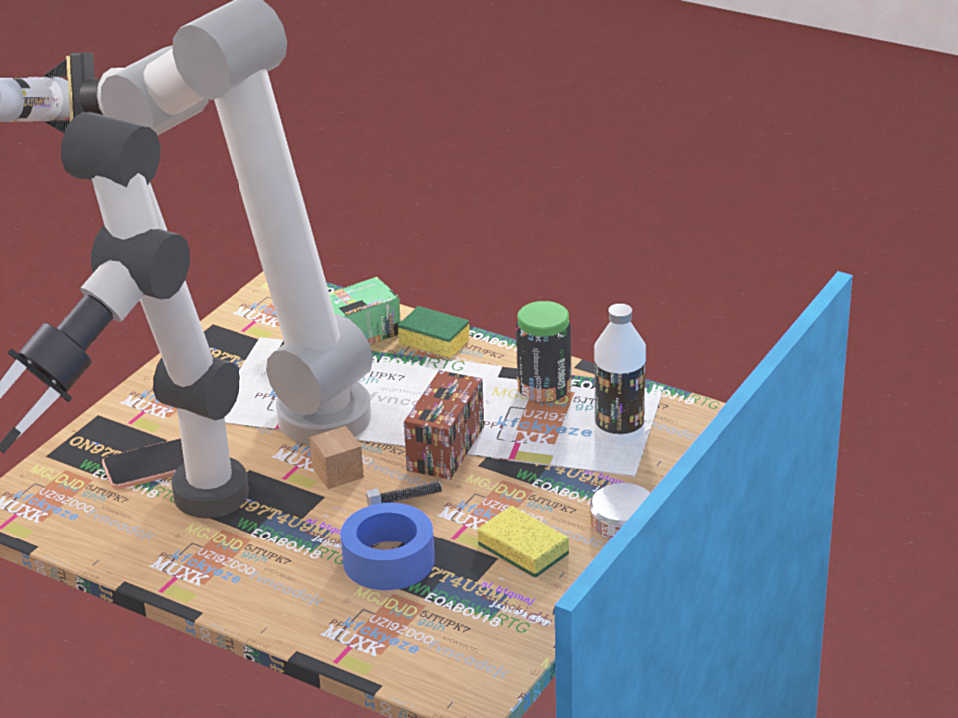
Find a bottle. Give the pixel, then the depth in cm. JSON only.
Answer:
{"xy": [33, 99], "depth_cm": 281.2}

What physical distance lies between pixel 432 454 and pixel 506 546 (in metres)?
0.20

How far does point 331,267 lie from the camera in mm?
4708

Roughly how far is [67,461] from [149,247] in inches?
23.40

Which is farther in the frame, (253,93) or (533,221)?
(533,221)

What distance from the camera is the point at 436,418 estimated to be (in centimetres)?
267.8

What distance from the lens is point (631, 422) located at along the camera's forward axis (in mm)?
2742

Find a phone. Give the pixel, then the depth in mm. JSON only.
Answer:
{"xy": [144, 464], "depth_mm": 2743}

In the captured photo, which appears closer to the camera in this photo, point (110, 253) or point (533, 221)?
point (110, 253)

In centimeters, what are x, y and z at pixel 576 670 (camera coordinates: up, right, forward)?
(-33.0, 10.3, 216.1)

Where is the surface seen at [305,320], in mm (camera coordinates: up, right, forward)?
(51, -229, 2704)

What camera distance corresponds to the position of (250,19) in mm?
2553

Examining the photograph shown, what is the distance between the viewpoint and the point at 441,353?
2945 millimetres

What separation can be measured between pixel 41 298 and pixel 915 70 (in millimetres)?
2393

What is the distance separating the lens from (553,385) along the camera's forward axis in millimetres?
2821

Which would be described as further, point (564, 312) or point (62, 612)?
point (62, 612)

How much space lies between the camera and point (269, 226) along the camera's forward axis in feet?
8.69

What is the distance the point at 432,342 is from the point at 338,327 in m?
0.22

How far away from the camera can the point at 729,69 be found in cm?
549.4
